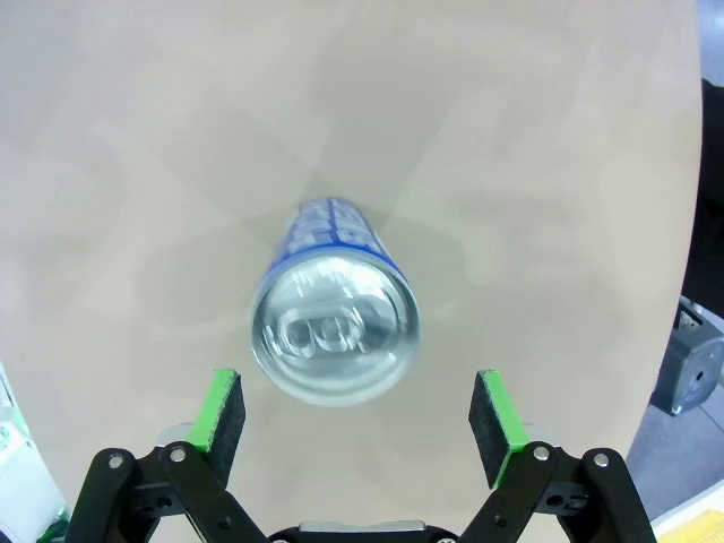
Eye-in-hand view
Estimate the distance from the camera to the surface at (x=694, y=447). The depth is 1712 millimetres.
Would you say the surface at (x=84, y=207) is behind the surface at (x=655, y=196), depth-wise, from the camera's view? no
Can you tell if the surface at (x=627, y=88) is more than 140 millimetres away from the camera? yes
How far is the surface at (x=627, y=88) from the surface at (x=507, y=143)? Best guess: 113 millimetres.
Is the surface at (x=507, y=143) in excess of 140 millimetres from the lens? yes
Tell me how far into the scene the surface at (x=513, y=222) sits, measured from the camera. That's 250 millimetres.
How far apart are the surface at (x=84, y=207) and the surface at (x=655, y=196) in real space, point to point? 409 millimetres
